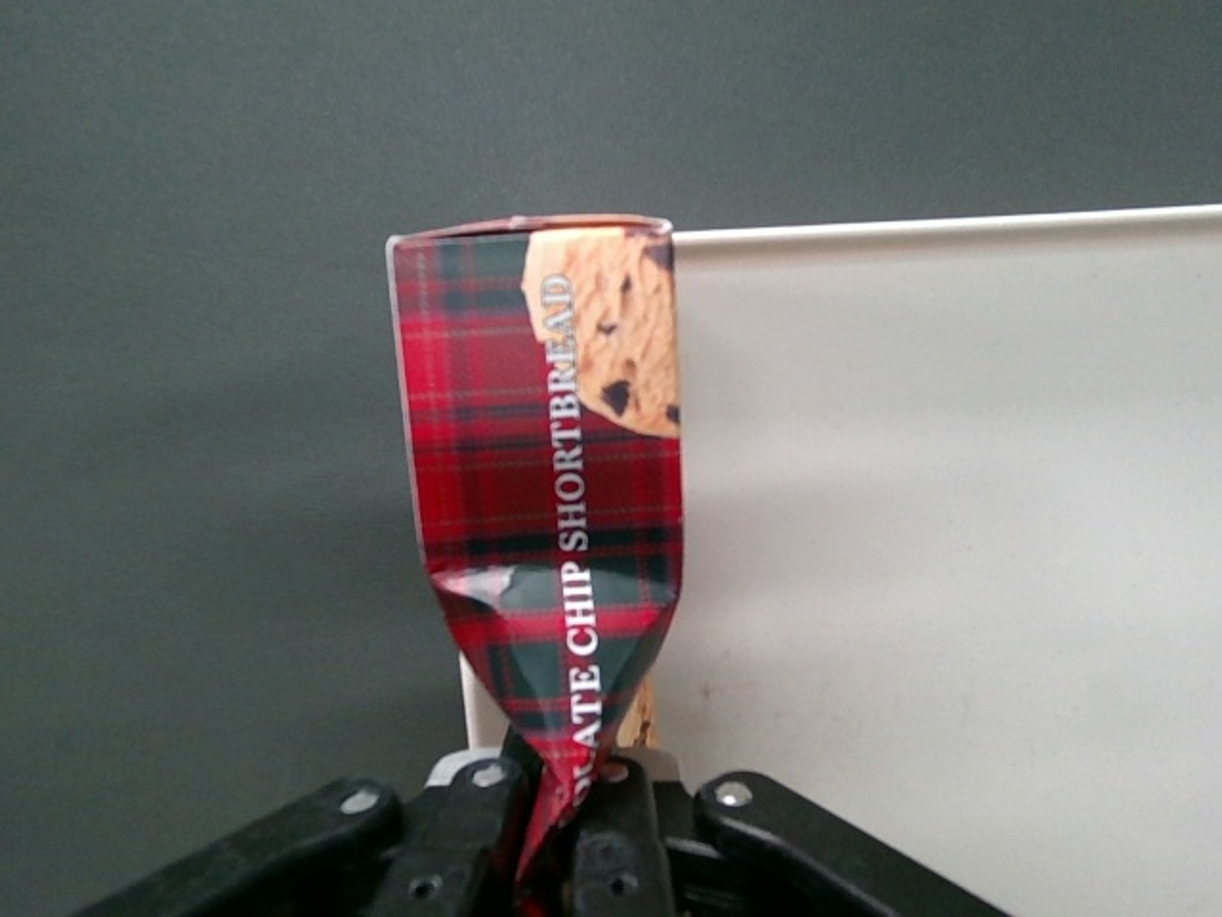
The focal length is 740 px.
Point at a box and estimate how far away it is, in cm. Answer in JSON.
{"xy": [545, 497], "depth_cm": 10.2}
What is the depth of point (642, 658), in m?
0.10
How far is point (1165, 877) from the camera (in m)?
0.23
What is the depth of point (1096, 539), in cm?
21.2
